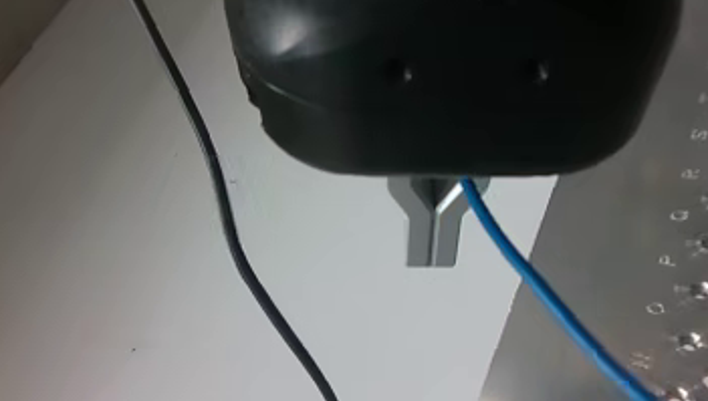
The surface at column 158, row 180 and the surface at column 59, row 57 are 0.9 m apart.
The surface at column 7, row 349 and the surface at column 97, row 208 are 0.4 m apart.
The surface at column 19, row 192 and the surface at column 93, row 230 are 0.4 m apart.
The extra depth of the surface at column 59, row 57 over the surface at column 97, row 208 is 0.6 m.
